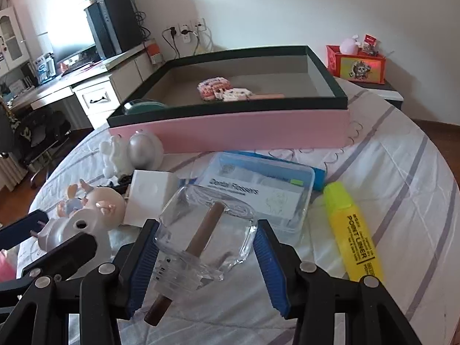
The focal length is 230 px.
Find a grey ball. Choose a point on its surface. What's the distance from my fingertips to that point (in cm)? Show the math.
Where the fingertips would meet: pixel (207, 230), depth ≈ 12.9 cm
Grey ball: pixel (145, 148), depth ≈ 23.6 cm
Ahead = object depth - fingertip depth = 23.6 - 12.9 = 10.7 cm
Right of the fingertips ≈ -6.5 cm
Down from the fingertips ≈ -5.8 cm
Straight-line distance = sqrt(ahead^2 + right^2 + down^2) = sqrt(10.7^2 + (-6.5)^2 + (-5.8)^2) = 13.8 cm
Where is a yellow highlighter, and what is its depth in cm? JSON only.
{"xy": [352, 232], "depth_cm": 12.8}
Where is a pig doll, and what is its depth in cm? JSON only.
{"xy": [102, 207], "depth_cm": 17.1}
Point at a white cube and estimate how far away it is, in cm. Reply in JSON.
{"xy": [150, 196], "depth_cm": 18.0}
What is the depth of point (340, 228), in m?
0.136
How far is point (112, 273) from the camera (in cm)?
7.0
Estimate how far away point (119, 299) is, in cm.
6.1
